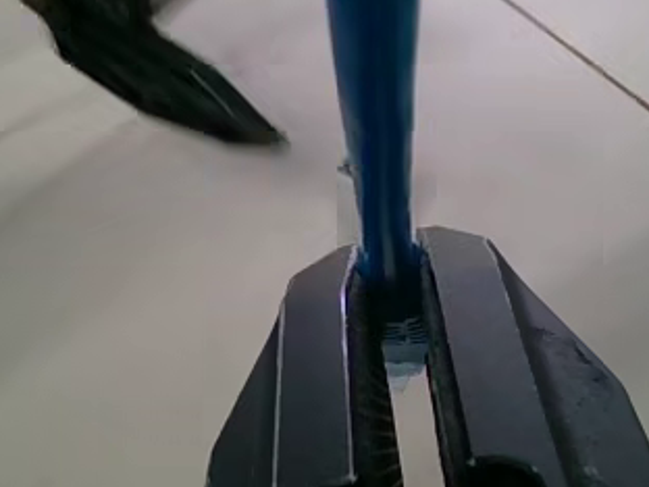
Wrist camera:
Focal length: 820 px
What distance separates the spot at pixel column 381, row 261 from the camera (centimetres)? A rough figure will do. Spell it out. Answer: eight centimetres
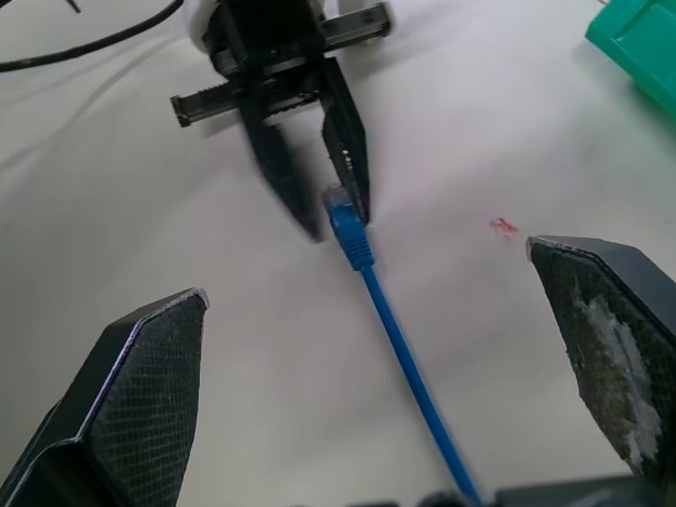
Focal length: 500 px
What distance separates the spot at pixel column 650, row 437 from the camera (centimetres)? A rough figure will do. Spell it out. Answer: seven centimetres
